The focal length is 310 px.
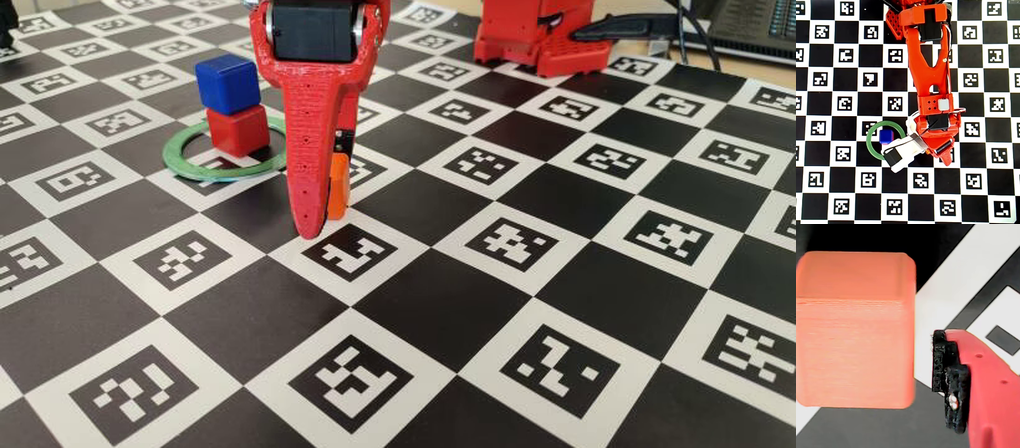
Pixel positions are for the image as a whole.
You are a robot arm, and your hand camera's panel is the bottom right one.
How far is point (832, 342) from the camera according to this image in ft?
0.29

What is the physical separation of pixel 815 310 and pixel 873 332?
0.056 ft

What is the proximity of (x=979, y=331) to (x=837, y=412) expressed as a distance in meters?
0.08

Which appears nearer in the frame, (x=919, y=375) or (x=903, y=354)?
(x=903, y=354)

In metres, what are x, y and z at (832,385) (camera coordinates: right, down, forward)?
(-0.023, 0.015, 0.096)

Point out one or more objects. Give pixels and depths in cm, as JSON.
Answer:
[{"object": "orange cube", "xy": [852, 326], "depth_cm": 8.7}]

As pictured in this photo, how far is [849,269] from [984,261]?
0.158ft

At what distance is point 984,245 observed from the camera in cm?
10.7

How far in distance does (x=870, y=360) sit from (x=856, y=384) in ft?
0.03

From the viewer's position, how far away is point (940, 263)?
0.364 ft

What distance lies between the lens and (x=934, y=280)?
0.11 metres

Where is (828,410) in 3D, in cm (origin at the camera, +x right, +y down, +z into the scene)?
(-3.7, 3.5, 14.4)

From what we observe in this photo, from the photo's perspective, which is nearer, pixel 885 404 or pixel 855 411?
pixel 885 404

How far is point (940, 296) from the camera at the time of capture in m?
0.12

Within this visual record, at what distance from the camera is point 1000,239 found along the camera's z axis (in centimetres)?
10.5

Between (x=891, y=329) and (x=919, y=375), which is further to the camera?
(x=919, y=375)

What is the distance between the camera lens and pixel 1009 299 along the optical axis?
4.50 inches

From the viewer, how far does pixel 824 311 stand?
8.6 cm
